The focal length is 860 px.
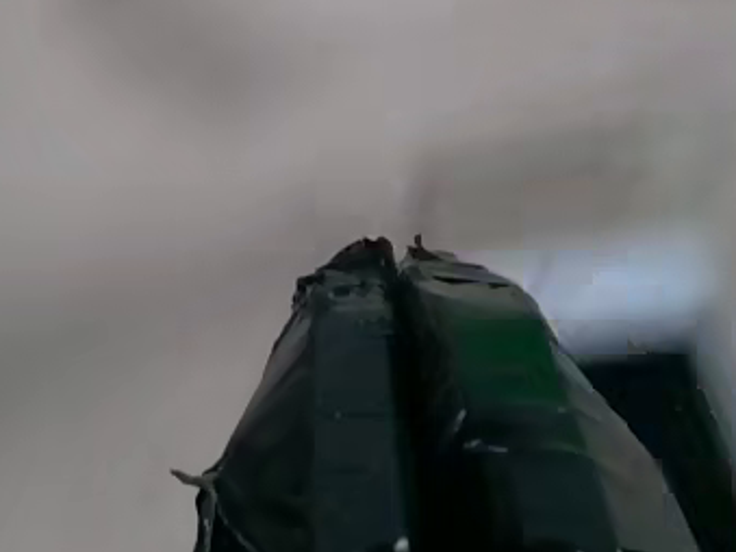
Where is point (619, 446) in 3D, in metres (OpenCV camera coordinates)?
(0.019, 0.013, 0.066)

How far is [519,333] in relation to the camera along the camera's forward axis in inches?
2.91

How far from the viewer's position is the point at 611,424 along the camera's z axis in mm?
68

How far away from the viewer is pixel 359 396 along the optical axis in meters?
0.07

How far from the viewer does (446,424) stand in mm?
67

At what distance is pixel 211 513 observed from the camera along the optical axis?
0.06 meters

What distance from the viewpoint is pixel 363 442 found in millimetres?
63

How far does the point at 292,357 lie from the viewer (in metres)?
0.07

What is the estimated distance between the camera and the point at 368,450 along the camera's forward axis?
0.205ft

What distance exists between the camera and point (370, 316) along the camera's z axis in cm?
7.6

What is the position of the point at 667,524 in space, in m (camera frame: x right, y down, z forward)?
(0.021, 0.017, 0.063)

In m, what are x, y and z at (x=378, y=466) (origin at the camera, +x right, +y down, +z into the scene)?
(0.001, 0.013, 0.062)
